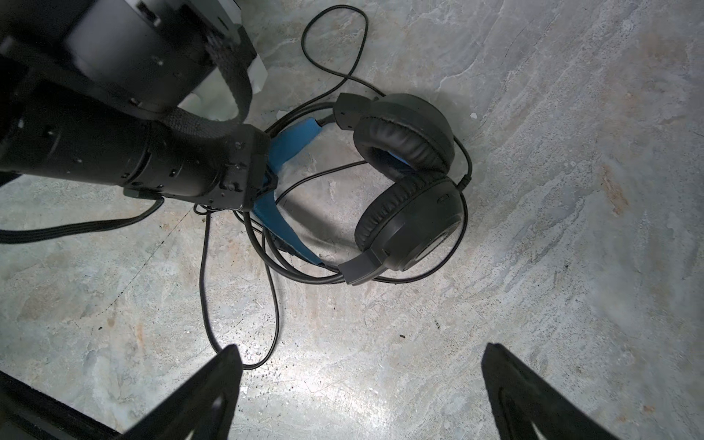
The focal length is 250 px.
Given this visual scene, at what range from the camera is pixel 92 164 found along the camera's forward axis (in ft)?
0.425

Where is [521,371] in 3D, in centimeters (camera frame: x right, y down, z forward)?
(4.4, 4.1, 6.9)

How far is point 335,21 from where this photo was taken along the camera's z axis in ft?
1.158

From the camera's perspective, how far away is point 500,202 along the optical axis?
0.937 ft

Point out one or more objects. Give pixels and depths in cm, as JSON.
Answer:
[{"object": "blue-lined headband", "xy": [293, 140], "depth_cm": 28.1}, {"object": "table", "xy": [571, 267], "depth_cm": 26.6}]

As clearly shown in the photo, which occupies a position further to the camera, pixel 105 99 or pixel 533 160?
pixel 533 160

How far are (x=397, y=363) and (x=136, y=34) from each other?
30.3cm

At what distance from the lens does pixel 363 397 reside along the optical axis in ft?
0.864

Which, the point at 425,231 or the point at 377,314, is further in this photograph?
the point at 377,314

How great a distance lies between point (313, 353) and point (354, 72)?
0.333 m

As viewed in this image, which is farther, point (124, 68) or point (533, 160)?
point (533, 160)

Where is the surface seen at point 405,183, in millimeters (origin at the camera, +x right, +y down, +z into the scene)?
(36, -25, 202)

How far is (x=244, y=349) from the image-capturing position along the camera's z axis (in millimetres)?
284

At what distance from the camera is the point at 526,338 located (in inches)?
10.17

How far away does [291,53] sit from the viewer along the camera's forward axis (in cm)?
35.1

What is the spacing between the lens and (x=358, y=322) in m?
0.277

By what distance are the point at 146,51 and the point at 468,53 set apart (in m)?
0.344

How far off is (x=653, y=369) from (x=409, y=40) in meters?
0.437
